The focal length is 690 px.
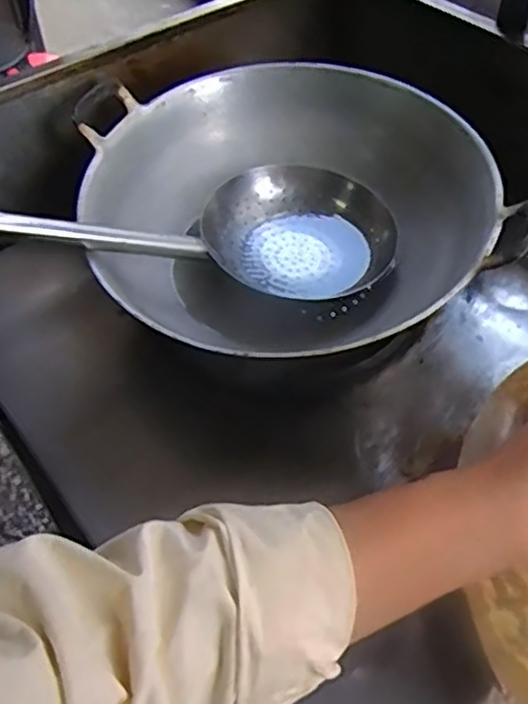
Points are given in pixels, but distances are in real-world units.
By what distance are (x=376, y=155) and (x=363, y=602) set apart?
0.47 m

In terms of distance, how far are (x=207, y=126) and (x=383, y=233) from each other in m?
0.22

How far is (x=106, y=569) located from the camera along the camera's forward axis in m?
0.32

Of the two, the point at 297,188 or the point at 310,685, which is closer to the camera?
the point at 310,685

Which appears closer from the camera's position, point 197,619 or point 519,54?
point 197,619

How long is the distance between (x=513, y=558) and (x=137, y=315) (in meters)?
0.33

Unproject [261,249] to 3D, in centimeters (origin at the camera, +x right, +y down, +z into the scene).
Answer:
(-0.3, -11.1, 72.9)

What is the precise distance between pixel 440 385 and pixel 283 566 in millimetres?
373

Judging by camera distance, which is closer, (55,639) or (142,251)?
(55,639)

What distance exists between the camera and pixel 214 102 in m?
0.73

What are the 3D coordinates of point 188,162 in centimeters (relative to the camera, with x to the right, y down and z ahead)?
(-8.2, -20.8, 72.9)

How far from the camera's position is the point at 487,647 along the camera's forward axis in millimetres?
478

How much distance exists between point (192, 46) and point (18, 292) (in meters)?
0.33

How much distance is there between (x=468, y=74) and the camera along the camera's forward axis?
71.8 cm

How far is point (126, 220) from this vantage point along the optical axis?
0.69 m

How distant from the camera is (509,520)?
1.222ft

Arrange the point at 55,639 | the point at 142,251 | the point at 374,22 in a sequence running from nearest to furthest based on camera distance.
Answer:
the point at 55,639
the point at 142,251
the point at 374,22

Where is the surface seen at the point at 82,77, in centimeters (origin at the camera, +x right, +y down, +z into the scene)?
(-18.7, -28.2, 67.3)

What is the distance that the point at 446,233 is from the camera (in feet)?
2.17

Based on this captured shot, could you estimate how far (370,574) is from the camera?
14.51 inches

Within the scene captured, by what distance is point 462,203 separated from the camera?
65.1cm

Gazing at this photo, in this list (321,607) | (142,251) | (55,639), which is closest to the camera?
(55,639)

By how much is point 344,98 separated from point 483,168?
0.18 metres
